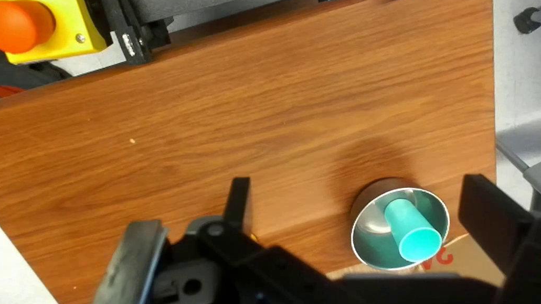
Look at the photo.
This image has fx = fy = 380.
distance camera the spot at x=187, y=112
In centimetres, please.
42.1 cm
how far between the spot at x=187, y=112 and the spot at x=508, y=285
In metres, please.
0.375 m
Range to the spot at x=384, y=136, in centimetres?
45.2 cm
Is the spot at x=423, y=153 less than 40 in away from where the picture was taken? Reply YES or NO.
YES
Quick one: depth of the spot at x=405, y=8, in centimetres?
38.7 cm
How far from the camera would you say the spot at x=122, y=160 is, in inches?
17.3 in
